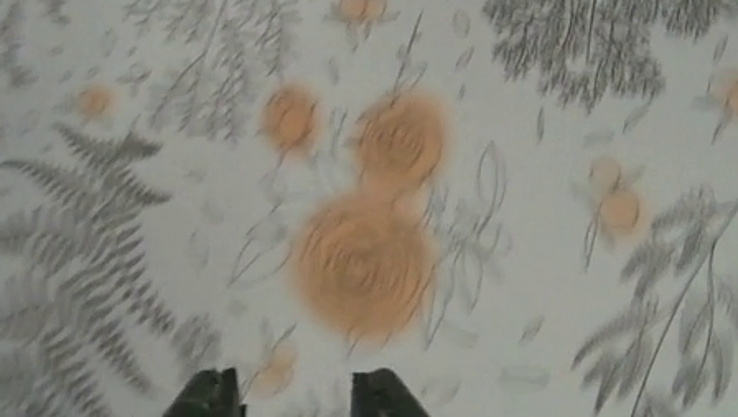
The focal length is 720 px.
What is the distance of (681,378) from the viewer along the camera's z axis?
208 mm

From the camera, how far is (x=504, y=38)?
231 millimetres

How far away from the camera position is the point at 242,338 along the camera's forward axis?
0.775ft

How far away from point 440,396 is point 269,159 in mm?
93

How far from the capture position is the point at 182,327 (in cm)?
24.1

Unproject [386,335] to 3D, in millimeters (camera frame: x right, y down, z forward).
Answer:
(5, 39, 226)

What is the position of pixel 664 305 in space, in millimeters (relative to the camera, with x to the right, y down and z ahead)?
(81, 26, 211)

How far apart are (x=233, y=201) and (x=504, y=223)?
90mm

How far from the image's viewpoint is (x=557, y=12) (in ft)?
0.751

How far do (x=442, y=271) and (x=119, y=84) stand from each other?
138mm

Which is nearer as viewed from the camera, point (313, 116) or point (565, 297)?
point (565, 297)

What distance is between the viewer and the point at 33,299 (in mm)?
255

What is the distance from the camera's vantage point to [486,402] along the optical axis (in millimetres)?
218

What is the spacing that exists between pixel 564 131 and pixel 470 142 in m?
0.028

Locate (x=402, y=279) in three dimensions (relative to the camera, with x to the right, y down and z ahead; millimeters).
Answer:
(10, 22, 227)

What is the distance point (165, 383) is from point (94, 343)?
0.031 metres

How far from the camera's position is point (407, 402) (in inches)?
3.22

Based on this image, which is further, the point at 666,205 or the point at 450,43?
the point at 450,43

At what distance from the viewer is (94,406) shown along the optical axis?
0.244 metres

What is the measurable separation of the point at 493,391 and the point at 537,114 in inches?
3.30

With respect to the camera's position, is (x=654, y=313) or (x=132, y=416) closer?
(x=654, y=313)
